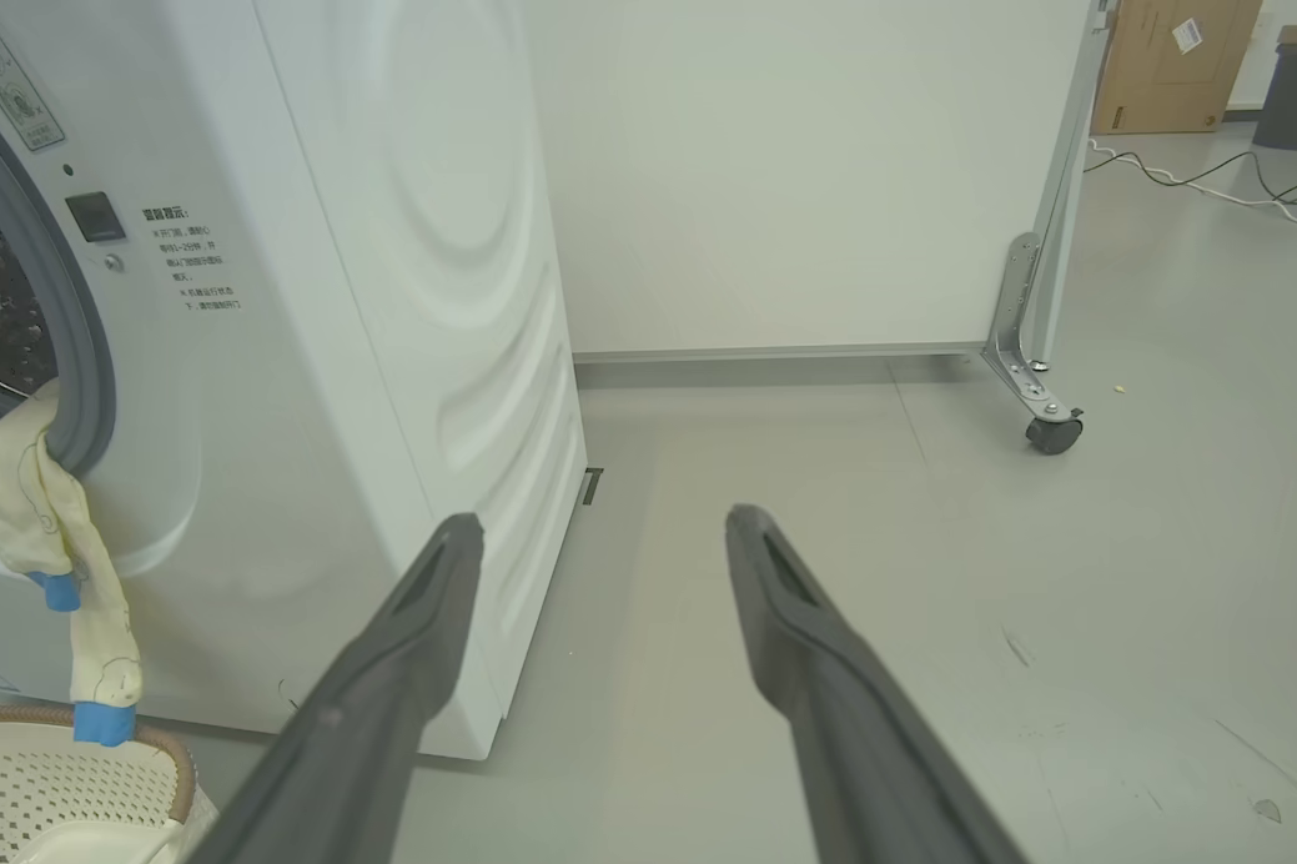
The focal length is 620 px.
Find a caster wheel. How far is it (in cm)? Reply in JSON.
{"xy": [1049, 435], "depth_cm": 79.7}
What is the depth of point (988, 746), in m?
0.513
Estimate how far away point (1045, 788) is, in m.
0.480
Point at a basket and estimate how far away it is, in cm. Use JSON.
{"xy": [16, 813], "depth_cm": 48.6}
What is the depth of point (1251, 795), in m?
0.452
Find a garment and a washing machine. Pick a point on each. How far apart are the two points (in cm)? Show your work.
Garment: pixel (23, 495), depth ≈ 38.5 cm
Washing machine: pixel (184, 204), depth ≈ 24.9 cm
Difference across the image ≈ 24.5 cm
Depth difference = 38.5 − 24.9 = 13.6 cm
Total distance = √(difference across the image² + depth difference²) = √(24.5² + 13.6²) = 28.0 cm
